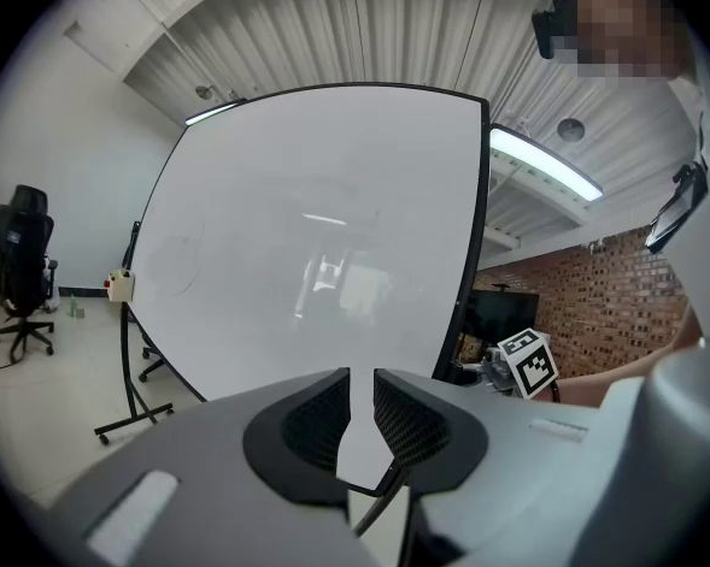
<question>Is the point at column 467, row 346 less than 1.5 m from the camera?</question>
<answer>no</answer>
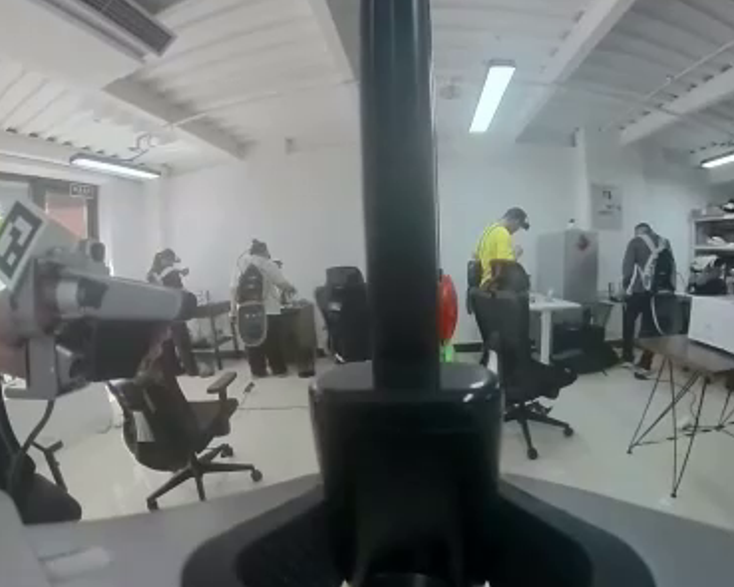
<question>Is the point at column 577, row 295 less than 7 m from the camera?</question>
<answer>yes</answer>
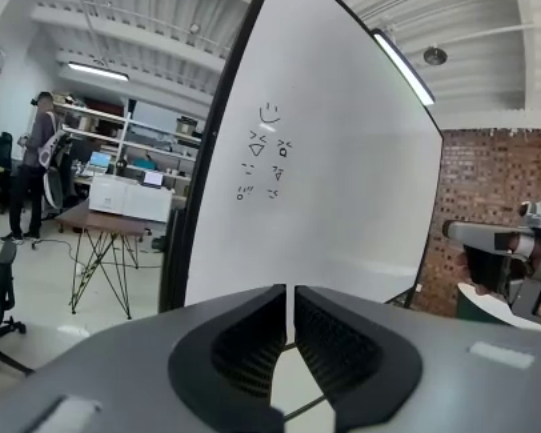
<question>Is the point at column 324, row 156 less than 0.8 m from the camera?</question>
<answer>yes</answer>
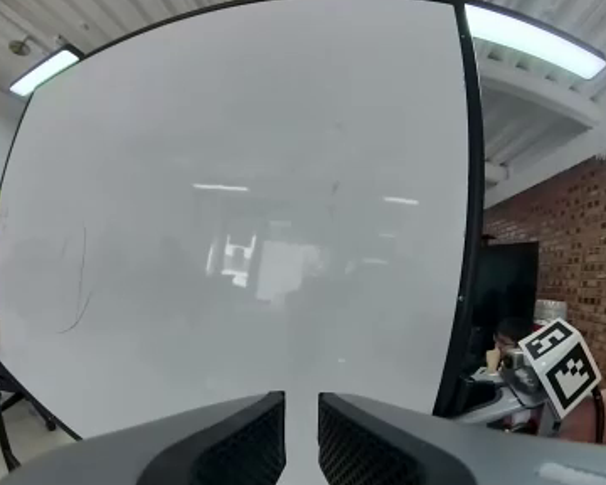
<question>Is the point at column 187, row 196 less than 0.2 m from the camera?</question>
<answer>no</answer>
